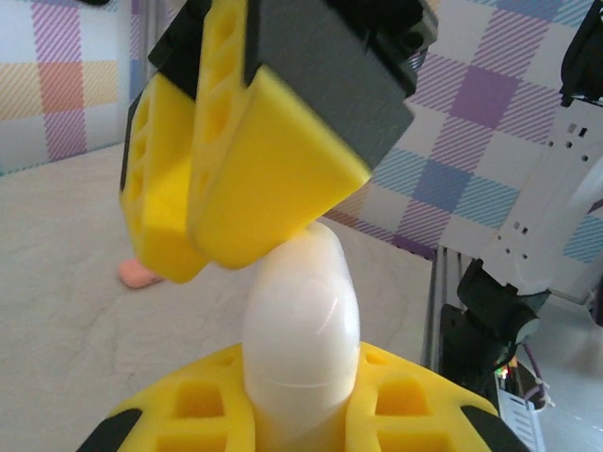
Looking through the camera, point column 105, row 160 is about 28.9 in away.
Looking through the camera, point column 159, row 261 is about 3.9 in away.
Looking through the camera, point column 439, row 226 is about 30.1 in away.
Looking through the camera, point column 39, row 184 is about 23.9 in away.
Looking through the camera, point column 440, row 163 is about 28.2 in away.
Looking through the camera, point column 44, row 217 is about 21.1 in away.
